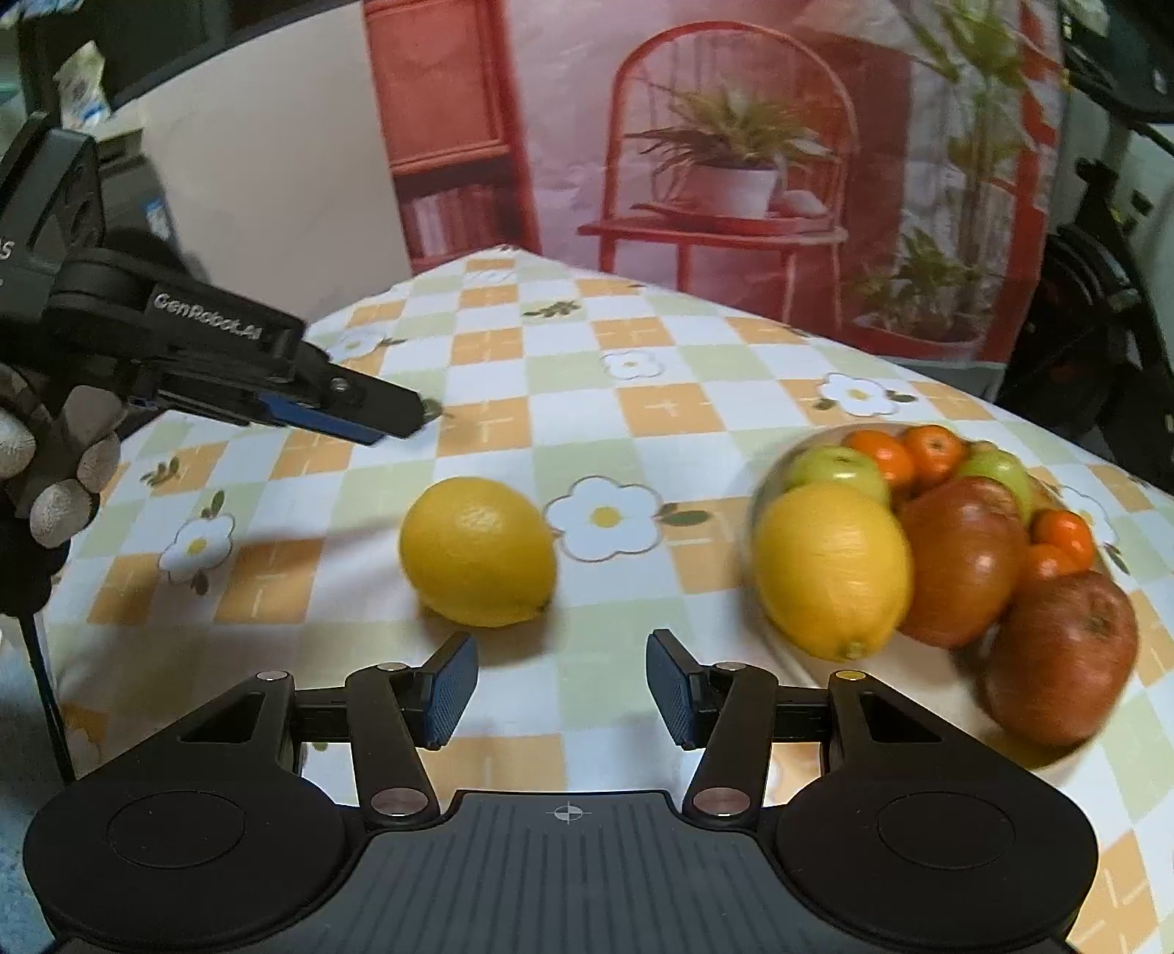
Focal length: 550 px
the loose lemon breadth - 6 centimetres
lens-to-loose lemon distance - 18 centimetres
